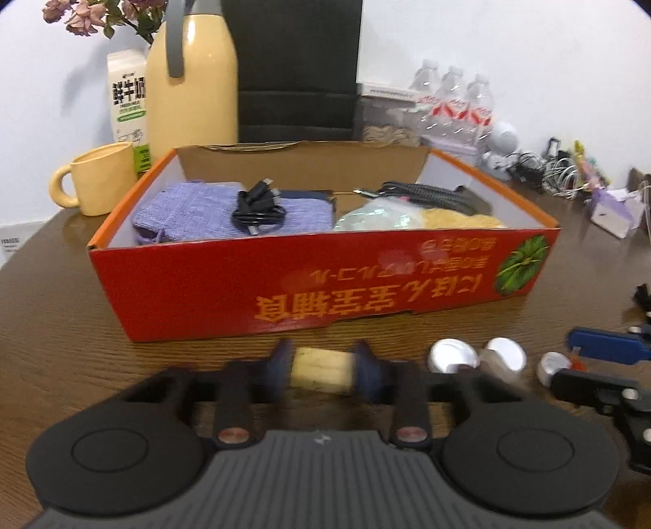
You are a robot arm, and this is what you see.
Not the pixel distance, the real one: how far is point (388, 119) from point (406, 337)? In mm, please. 416 mm
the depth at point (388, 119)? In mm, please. 467 mm
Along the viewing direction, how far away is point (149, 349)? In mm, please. 162 mm
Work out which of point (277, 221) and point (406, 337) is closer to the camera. point (406, 337)
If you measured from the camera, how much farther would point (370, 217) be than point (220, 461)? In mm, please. 145 mm
